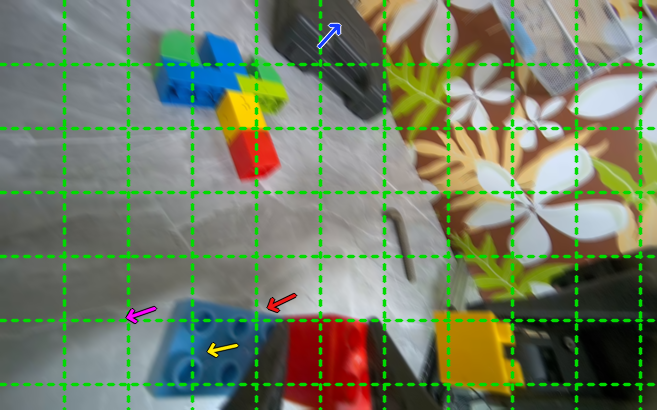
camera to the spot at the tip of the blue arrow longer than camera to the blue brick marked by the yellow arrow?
Yes.
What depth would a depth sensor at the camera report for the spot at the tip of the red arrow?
Approximately 21.9 centimetres.
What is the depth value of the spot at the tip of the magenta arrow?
Approximately 15.0 centimetres.
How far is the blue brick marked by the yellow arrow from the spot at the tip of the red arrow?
Approximately 13.1 centimetres.
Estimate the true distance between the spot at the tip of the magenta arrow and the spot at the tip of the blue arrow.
Approximately 42.8 centimetres.
